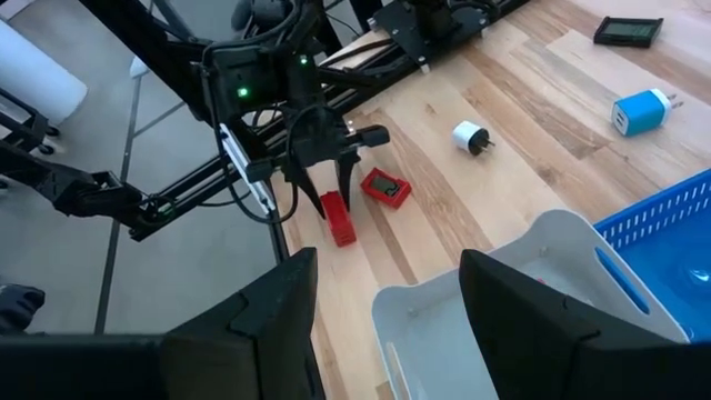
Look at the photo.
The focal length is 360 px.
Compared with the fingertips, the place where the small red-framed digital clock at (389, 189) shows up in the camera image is higher.
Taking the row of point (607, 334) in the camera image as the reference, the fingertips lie above it.
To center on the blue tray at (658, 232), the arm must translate right.
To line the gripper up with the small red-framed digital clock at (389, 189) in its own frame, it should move 3.3 cm to the right and 9.4 cm down.
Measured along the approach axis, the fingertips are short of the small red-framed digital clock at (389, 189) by 35.4 cm.
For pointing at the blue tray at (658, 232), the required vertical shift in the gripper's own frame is down.
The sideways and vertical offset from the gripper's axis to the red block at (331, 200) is 4.3 cm to the left and 10.7 cm down.
